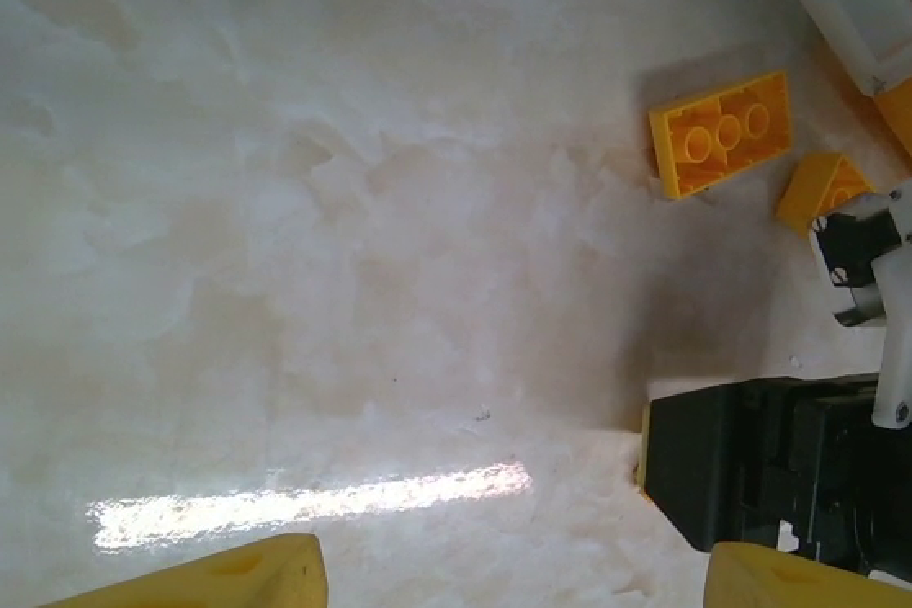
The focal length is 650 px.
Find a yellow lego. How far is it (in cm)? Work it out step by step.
Pixel: (710, 134)
Endpoints: (713, 93), (735, 174)
Span in pixels = sqrt((735 - 713)^2 + (174 - 93)^2) = 84 px
True span: about 3.1 cm
Distance = focal length * true span / span in pixels = 650 * 3.1 / 84 = 24.0 cm
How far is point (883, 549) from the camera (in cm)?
19.3
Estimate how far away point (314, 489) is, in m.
0.21
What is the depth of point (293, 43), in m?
0.18
